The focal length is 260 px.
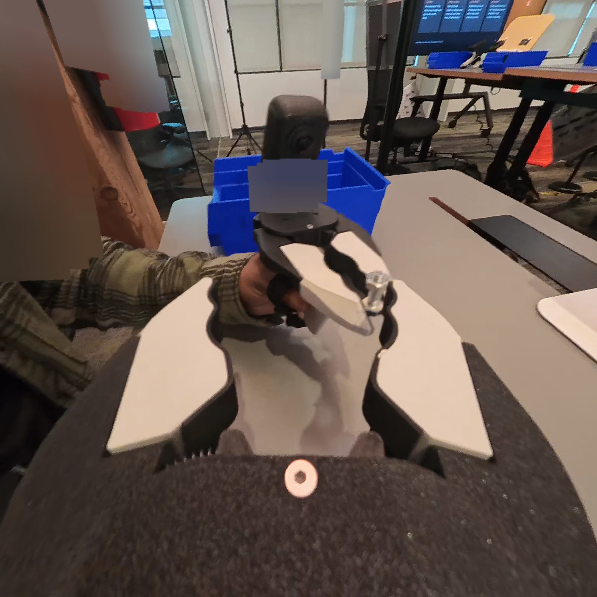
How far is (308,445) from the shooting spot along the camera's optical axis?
23.6cm

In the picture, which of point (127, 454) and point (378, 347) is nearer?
point (127, 454)

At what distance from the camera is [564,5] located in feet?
13.524

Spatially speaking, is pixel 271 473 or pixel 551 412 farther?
pixel 551 412

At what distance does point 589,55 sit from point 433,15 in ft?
7.560

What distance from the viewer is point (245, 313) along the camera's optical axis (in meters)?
0.279

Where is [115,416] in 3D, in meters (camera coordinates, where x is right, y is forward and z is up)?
(-0.044, 0.064, -0.028)

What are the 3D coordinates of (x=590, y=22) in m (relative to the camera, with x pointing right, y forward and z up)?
(5.030, 4.365, 4.734)

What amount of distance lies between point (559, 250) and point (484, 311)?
23.4 centimetres

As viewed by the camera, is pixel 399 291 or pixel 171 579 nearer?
pixel 171 579

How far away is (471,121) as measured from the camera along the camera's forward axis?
4.429 meters

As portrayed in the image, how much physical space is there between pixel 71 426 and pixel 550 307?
473 mm

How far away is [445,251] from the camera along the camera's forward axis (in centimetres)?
44.4

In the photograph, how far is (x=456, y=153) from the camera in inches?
128.50

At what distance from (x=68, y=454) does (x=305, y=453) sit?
211 mm

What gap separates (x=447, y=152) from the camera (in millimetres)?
3191

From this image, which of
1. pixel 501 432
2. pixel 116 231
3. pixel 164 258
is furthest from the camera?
pixel 116 231

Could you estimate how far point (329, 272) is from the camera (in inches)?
7.18

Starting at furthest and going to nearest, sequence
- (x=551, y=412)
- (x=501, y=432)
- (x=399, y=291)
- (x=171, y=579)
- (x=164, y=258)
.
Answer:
(x=164, y=258)
(x=551, y=412)
(x=399, y=291)
(x=501, y=432)
(x=171, y=579)

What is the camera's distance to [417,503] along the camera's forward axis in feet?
0.151

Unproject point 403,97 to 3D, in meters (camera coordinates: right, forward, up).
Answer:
(1.058, 2.578, 2.003)

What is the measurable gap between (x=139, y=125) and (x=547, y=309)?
0.814 meters

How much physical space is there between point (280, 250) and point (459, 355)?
14.5 cm
